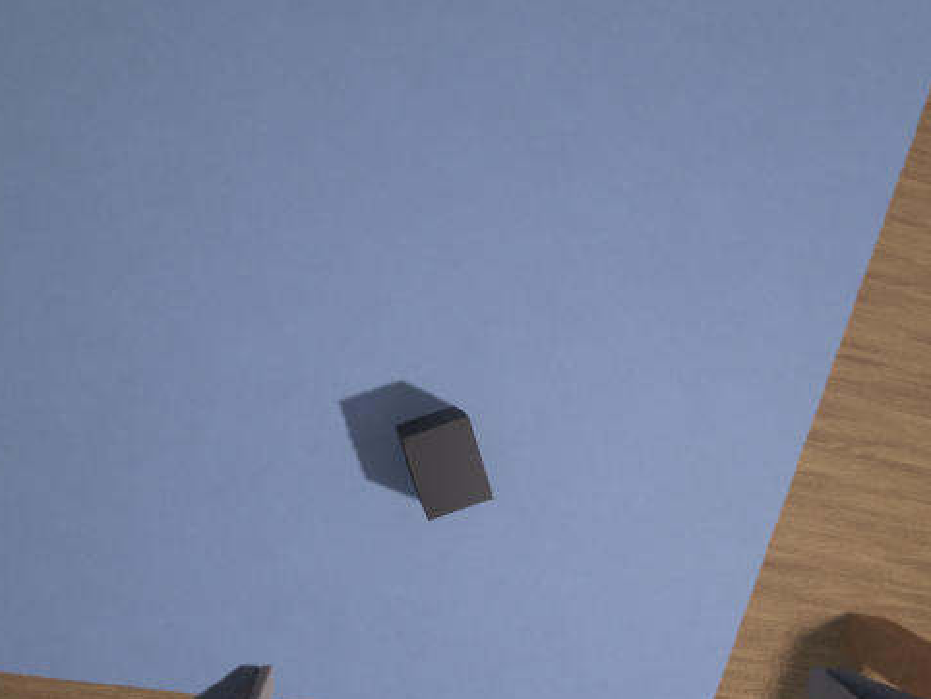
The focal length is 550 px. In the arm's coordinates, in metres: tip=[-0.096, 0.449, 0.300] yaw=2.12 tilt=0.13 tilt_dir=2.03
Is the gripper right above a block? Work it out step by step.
Block: pixel (444, 461)
Spot straight below the gripper: (383, 400)
Error right in the picture ≈ 0.038 m
Error up in the picture ≈ -0.037 m
Picture right, in the arm's axes = (cos(yaw), sin(yaw)) = (cos(2.12), sin(2.12)) = (-0.522, 0.853)
Picture up, in the arm's axes = (-sin(yaw), cos(yaw)) = (-0.853, -0.522)
Move = error right × picture right + error up × picture up = 0.038 × (-0.522, 0.853) + (-0.037) × (-0.853, -0.522) = (0.012, 0.052) m
Goal = tip + move = (-0.096, 0.449) + (0.012, 0.052) = (-0.084, 0.501) m
Distance to move = √(0.012² + 0.052²) = 0.053 m
Lined up (within 0.02 m)? 0.053 ≥ 0.02, so no
